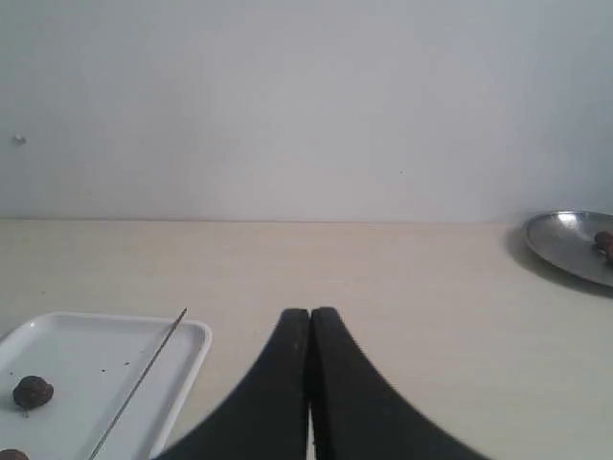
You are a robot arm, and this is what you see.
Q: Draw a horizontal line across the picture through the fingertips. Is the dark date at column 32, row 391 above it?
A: no
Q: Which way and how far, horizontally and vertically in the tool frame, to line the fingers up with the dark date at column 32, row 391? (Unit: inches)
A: 8.3 in to the left / 7.3 in down
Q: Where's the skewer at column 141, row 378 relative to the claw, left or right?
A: left
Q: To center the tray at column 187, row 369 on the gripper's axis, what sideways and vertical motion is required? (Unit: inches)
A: 4.0 in to the left / 7.8 in down
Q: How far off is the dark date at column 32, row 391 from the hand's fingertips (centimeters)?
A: 34.3 cm
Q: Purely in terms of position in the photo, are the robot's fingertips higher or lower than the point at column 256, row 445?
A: higher
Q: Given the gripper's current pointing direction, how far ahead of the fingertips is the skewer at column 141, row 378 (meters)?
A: 0.230 m
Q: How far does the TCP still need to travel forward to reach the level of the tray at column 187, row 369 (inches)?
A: 9.4 in
